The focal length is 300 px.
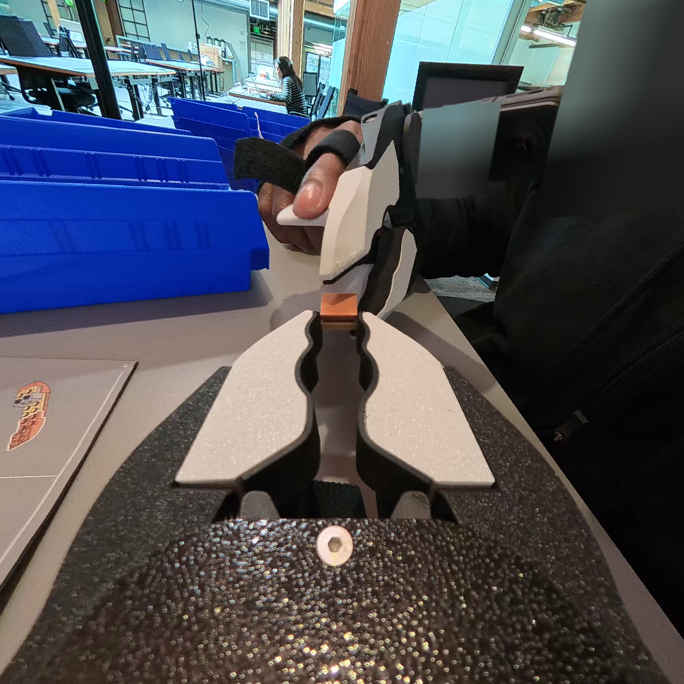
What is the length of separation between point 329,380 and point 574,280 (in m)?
0.194

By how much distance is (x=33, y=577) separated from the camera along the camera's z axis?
12.7 centimetres

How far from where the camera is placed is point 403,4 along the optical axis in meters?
3.359

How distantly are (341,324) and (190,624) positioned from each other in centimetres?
10.2

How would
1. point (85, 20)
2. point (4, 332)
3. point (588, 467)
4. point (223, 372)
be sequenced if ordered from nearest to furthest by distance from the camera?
point (223, 372) < point (588, 467) < point (4, 332) < point (85, 20)

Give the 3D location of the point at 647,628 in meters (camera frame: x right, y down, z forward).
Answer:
(0.151, 0.143, 0.150)

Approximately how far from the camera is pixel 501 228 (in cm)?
34.9

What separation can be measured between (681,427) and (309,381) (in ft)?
0.647

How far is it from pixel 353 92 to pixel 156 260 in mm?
1150

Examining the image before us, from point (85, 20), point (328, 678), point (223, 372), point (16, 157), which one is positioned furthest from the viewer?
point (85, 20)

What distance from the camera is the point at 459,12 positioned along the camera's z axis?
9.566 ft

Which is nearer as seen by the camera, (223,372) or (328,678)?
(328,678)

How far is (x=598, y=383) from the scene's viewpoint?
0.195 meters

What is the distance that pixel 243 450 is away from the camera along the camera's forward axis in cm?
6.8

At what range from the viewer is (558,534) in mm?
55

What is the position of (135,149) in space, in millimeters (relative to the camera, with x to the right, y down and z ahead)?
(-245, -227, 351)

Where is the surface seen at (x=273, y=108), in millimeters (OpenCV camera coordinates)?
(-772, -2595, 3334)

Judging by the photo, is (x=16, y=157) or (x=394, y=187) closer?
(x=394, y=187)

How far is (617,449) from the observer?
184 millimetres

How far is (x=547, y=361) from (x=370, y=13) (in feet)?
5.482

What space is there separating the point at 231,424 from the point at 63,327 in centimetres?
25.5

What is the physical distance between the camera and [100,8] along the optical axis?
4.814 m

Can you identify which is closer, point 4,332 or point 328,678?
point 328,678
